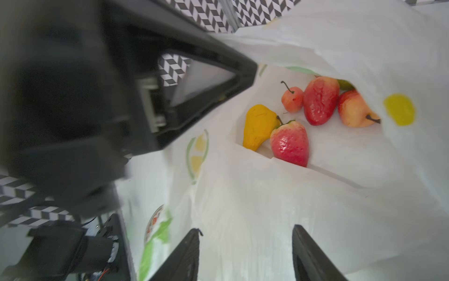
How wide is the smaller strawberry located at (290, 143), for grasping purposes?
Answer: about 2.3 inches
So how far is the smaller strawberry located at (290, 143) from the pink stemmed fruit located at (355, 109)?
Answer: about 3.8 inches
